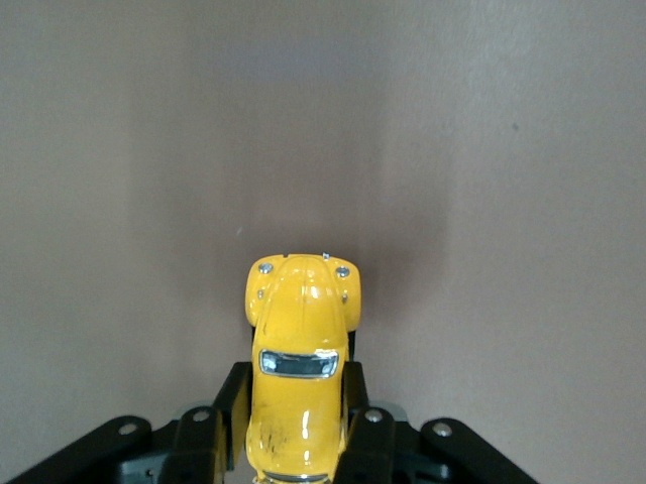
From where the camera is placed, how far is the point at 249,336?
0.176 m

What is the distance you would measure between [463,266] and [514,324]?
0.103ft

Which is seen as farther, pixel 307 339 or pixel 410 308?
pixel 410 308

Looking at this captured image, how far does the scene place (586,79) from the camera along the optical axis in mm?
144

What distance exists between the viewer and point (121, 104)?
17.1cm

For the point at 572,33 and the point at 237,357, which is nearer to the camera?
the point at 572,33

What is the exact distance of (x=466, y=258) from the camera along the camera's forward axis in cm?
15.8

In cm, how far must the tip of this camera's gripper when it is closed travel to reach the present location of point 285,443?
3.0

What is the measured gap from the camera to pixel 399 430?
0.385ft

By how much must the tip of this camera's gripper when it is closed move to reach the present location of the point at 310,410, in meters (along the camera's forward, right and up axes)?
(-0.028, 0.006, 0.001)

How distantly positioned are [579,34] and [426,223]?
0.088m

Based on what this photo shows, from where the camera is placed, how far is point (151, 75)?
16.7cm

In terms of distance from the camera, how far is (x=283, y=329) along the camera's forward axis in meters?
0.138

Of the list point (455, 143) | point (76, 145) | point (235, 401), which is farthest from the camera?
point (76, 145)

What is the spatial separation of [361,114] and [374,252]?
0.185 ft

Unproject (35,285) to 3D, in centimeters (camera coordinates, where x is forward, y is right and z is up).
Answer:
(18.8, -14.1, -2.1)

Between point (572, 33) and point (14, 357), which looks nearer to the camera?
point (572, 33)

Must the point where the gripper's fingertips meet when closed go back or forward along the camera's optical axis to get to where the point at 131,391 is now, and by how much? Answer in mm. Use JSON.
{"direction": "forward", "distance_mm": 24}

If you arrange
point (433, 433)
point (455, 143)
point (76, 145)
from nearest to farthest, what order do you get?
point (433, 433) → point (455, 143) → point (76, 145)

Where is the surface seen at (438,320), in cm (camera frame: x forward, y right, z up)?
(16.3, 4.7, -3.2)

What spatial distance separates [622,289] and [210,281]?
0.556ft

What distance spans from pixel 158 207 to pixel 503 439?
0.593ft

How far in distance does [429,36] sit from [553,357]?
0.451ft

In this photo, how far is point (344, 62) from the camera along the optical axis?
0.155m

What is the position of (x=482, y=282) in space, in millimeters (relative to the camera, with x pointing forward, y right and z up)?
(159, 64, -16)

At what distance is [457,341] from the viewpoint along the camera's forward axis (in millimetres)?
163

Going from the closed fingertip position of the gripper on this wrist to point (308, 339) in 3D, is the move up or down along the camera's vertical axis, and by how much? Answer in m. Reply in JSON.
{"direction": "up", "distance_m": 0.026}
